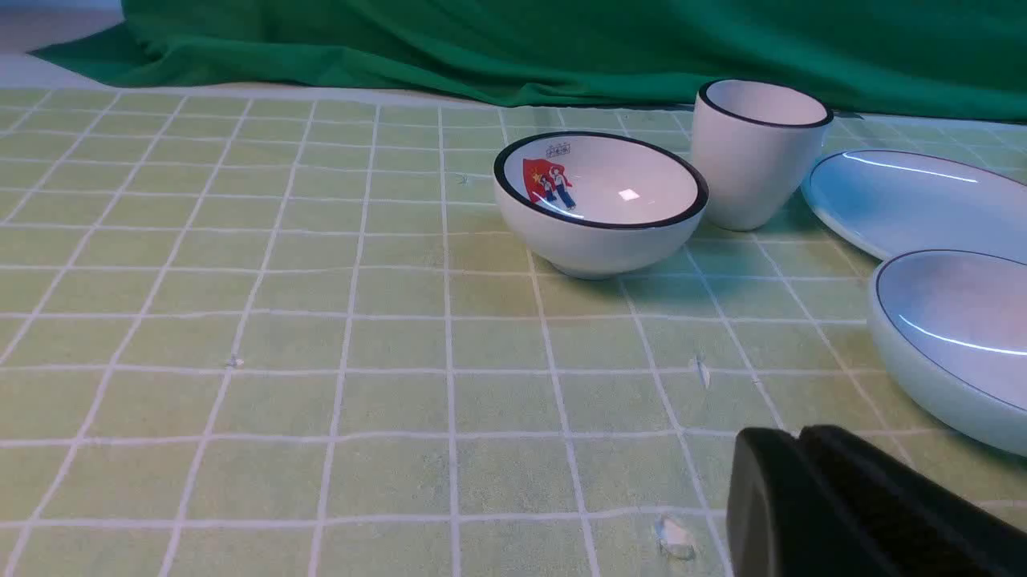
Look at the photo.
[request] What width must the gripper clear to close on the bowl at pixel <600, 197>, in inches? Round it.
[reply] 4 in
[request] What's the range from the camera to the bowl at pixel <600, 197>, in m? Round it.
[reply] 0.43 m
